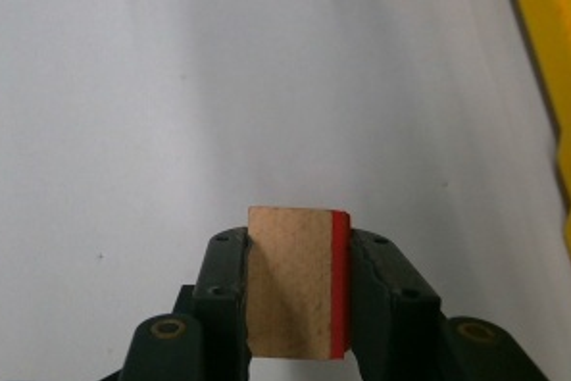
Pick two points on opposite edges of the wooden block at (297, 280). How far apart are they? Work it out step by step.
Actual span ≈ 2.9 cm
Edge pixels: (296, 356), (298, 208)
Apparent span = √((298 − 296)² + (356 − 208)²) = 148 px
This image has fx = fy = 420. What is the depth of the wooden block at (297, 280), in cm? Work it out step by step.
Depth = focal length × actual span ÷ apparent span = 420 × 2.9 ÷ 148 = 8.2 cm
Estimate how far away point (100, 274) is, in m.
0.149
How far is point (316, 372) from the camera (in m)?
0.142
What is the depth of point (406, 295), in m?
0.068
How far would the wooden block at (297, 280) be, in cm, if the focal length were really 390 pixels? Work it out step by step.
Depth = focal length × actual span ÷ apparent span = 390 × 2.9 ÷ 148 = 7.6 cm
